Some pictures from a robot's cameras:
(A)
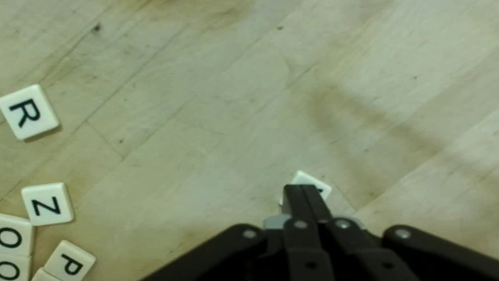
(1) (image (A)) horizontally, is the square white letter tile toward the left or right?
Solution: left
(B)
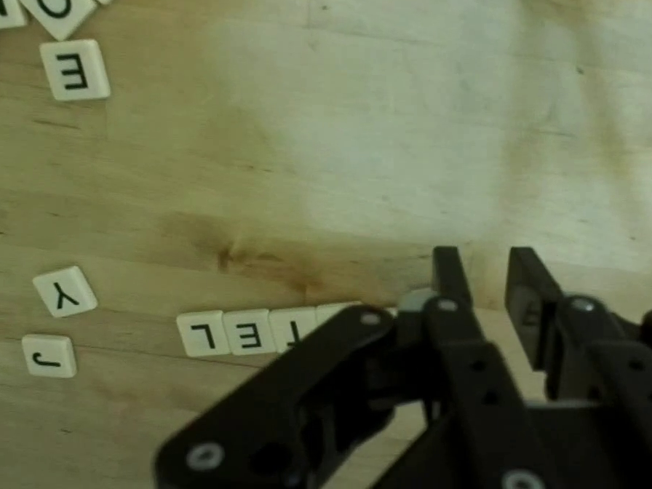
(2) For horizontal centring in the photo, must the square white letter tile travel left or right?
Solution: right
